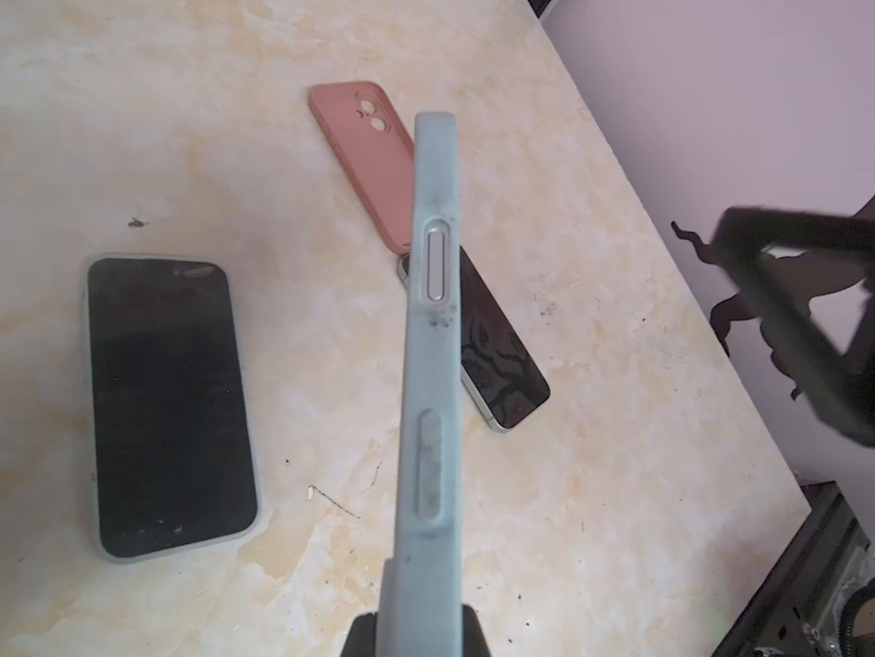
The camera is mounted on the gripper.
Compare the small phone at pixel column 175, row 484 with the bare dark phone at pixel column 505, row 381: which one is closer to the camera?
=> The small phone.
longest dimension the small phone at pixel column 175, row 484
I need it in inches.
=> 5.8in.
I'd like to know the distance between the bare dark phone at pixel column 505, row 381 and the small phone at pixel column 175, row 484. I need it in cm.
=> 23.5cm.
